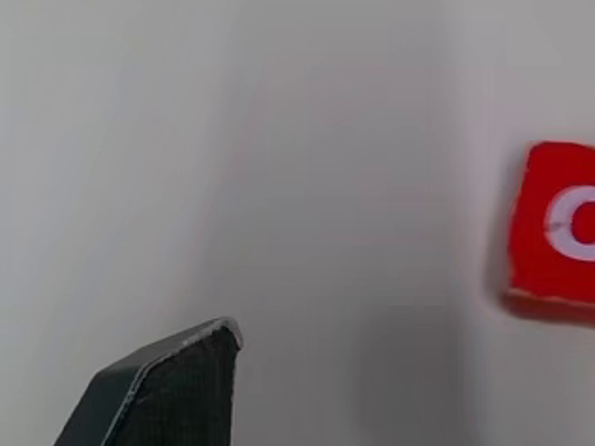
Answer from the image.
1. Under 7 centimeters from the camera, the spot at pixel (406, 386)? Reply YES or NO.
NO
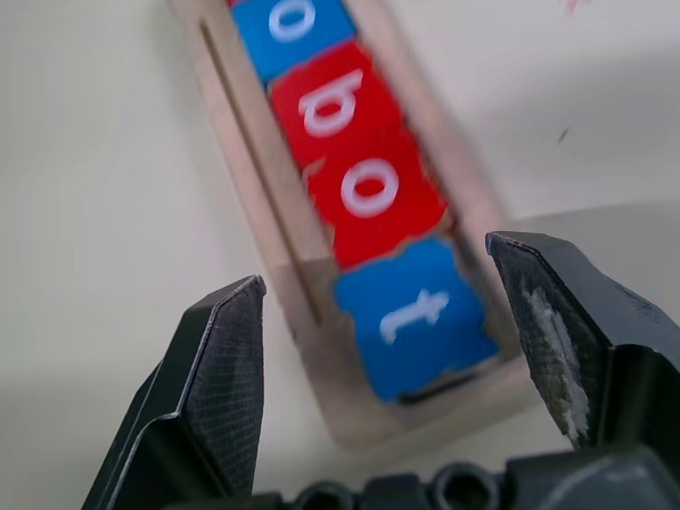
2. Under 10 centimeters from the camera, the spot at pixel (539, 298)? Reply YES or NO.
YES
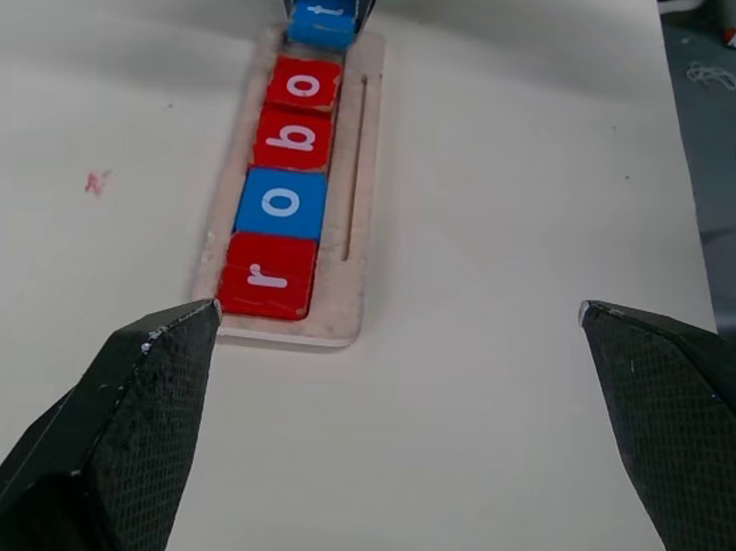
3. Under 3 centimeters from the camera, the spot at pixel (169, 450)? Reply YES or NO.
NO
